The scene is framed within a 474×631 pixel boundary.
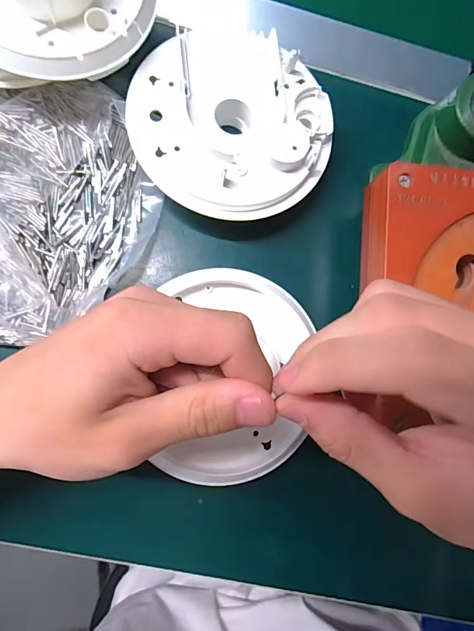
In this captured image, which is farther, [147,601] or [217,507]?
[147,601]

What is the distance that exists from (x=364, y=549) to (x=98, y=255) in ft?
0.838

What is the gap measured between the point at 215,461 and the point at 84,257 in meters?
0.150

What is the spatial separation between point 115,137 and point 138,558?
26.9cm

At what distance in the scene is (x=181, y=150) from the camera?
226 millimetres

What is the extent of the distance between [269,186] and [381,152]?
0.093m

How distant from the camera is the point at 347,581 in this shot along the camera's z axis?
0.248m

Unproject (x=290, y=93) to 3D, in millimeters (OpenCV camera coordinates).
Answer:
(33, -138, 239)

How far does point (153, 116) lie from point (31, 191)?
8.9 centimetres

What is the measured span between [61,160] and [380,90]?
0.226 metres

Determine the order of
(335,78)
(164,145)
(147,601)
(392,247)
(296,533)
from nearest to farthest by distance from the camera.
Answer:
(392,247) < (164,145) < (296,533) < (335,78) < (147,601)

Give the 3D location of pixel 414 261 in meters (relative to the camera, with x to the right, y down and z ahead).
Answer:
(0.095, -0.029, 0.205)

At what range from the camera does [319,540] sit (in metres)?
0.249

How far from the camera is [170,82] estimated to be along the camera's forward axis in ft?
0.758

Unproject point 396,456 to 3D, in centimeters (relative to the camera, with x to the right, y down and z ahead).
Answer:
(5.2, 4.6, 12.6)

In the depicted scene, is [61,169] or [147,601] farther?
[147,601]

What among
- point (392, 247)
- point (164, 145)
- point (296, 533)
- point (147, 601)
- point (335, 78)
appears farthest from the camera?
point (147, 601)

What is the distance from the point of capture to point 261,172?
0.232 m

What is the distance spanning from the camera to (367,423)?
5.09 inches

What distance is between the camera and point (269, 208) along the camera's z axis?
0.237m

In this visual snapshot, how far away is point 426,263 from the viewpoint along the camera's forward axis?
0.679 ft

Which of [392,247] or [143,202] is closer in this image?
[392,247]

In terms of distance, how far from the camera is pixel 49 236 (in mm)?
238
